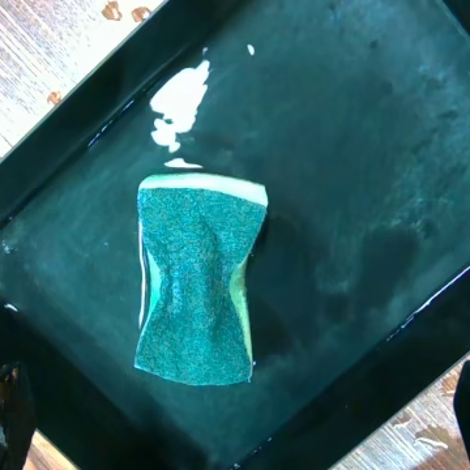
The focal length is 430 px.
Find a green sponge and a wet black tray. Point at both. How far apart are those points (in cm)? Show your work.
Green sponge: pixel (200, 208), depth: about 17.0 cm
Wet black tray: pixel (430, 122), depth: about 20.4 cm
Difference across the image: about 11.6 cm
Depth difference = 20.4 - 17.0 = 3.4 cm
Straight-line distance = sqrt(difference across the image^2 + depth difference^2) = sqrt(11.6^2 + 3.4^2) = 12.1 cm
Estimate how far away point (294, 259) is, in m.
0.21
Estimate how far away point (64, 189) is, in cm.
20.2
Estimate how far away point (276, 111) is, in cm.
20.1
